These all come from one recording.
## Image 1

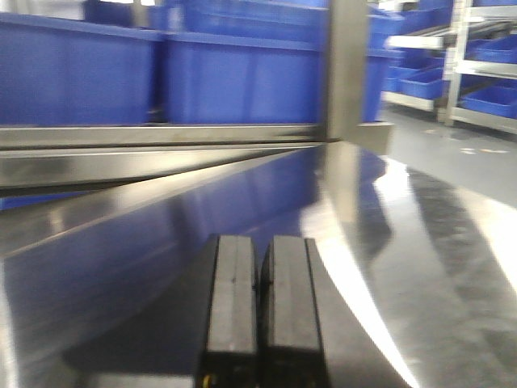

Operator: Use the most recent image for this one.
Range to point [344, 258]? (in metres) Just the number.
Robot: 0.366
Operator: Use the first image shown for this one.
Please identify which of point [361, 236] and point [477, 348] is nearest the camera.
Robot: point [477, 348]
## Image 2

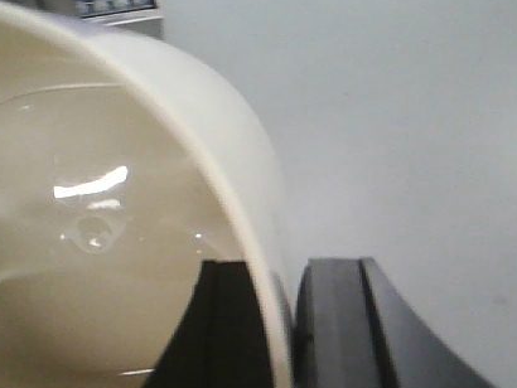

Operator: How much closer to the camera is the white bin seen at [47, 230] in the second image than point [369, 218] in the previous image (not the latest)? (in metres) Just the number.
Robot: 0.266
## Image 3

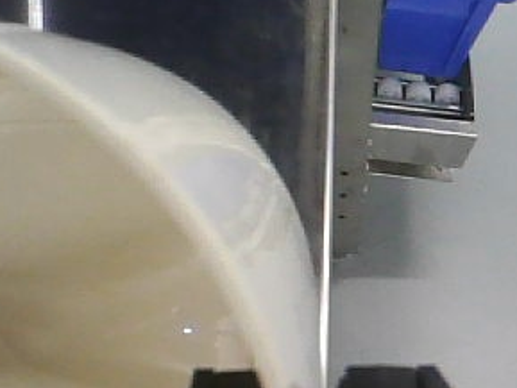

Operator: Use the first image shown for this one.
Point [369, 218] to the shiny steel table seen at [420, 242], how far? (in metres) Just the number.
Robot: 0.065
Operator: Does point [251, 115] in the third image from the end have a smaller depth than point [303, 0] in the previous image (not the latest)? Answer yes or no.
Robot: Yes.
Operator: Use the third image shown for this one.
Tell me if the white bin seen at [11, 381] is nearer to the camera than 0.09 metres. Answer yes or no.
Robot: No.
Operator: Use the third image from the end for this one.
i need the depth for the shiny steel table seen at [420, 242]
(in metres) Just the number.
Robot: 0.391
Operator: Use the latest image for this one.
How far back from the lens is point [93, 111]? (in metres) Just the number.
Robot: 0.099
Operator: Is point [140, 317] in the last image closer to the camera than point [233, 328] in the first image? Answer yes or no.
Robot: No.
